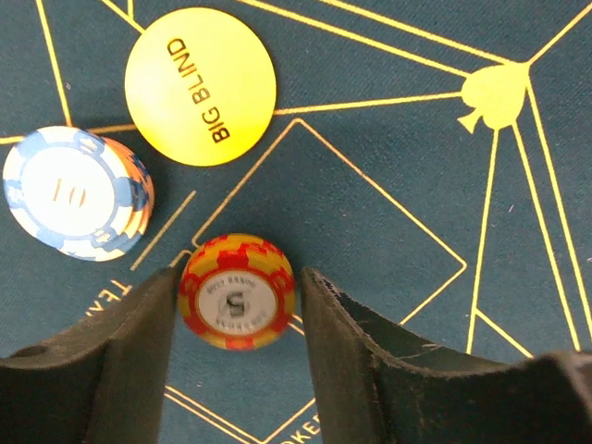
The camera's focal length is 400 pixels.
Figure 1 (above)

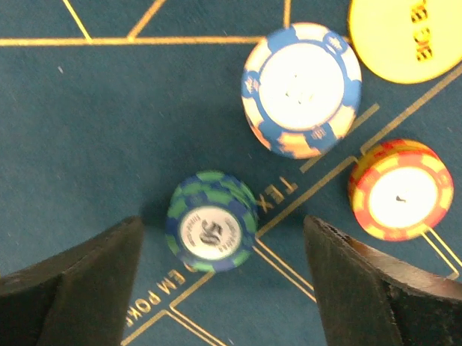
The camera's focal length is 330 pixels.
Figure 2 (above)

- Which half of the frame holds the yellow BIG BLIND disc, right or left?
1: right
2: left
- 1
